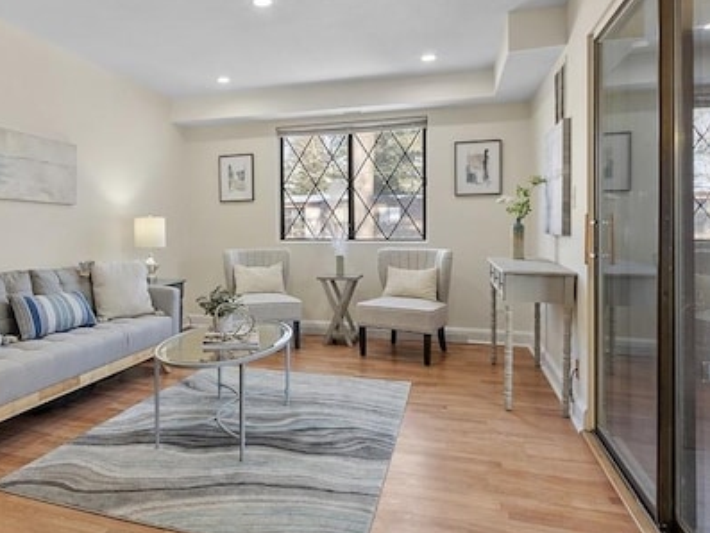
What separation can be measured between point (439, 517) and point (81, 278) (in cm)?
296

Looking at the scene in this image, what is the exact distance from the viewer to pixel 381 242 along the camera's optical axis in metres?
5.51

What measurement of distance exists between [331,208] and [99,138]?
2436 mm

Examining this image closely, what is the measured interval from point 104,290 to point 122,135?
1643 millimetres

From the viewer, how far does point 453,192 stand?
528 centimetres

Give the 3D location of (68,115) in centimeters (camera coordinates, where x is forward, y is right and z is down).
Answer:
(385, -228, -121)

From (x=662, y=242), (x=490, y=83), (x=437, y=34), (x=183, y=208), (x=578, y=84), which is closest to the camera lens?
(x=662, y=242)

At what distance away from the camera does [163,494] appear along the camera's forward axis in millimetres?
2193

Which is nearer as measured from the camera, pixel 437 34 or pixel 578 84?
pixel 578 84

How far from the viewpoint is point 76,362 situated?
2915 millimetres

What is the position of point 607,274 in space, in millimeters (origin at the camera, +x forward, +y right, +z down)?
(2777, 1194, 25)

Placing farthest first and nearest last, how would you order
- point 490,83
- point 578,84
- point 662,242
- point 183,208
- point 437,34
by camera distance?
1. point 183,208
2. point 490,83
3. point 437,34
4. point 578,84
5. point 662,242

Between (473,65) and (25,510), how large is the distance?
4447 millimetres

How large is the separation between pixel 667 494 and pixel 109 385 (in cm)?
323

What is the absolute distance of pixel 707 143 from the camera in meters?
1.77

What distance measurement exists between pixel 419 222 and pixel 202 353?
326cm

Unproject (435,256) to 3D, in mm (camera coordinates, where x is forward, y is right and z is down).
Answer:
(5041, 710, -107)

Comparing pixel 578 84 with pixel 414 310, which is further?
pixel 414 310

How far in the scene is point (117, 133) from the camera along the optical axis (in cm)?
446

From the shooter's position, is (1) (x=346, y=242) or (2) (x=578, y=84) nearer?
(2) (x=578, y=84)

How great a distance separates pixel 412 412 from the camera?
333 centimetres

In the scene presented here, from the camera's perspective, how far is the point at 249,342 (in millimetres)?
2806

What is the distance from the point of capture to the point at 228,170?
5640 mm
